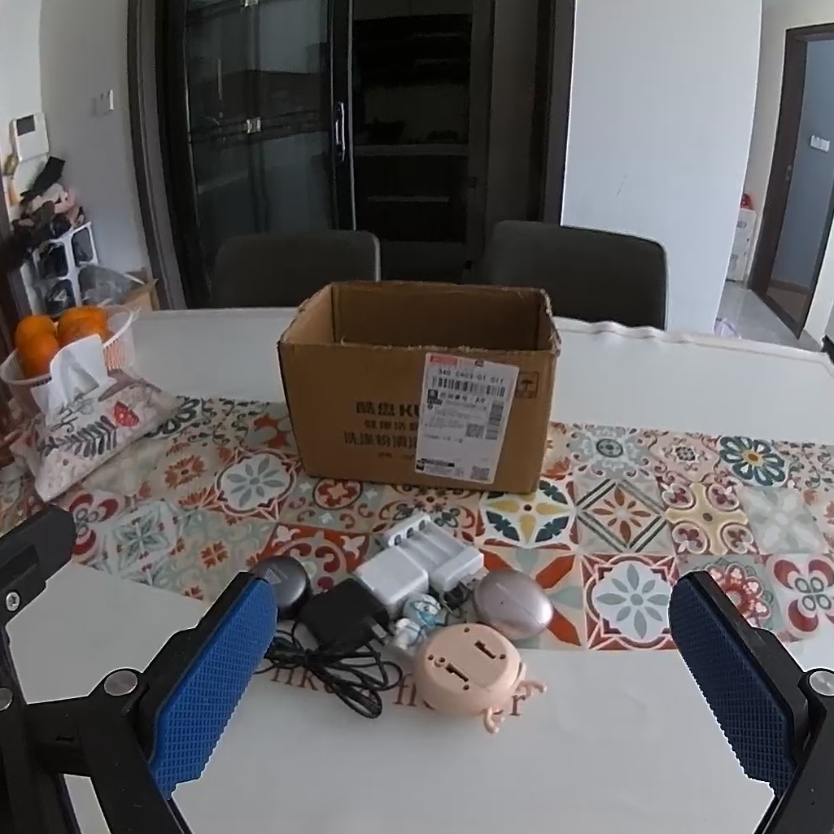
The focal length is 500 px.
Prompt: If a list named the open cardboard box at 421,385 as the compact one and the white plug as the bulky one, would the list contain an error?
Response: Yes.

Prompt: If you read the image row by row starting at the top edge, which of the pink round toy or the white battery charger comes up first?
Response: The white battery charger.

